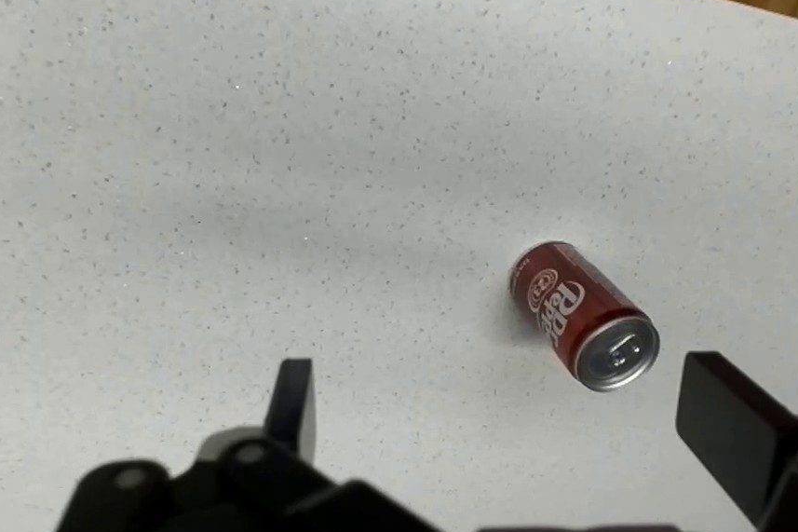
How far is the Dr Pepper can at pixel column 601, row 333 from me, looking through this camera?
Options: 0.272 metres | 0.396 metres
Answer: 0.396 metres
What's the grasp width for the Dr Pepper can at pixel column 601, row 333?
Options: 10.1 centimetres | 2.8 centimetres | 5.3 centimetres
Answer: 5.3 centimetres
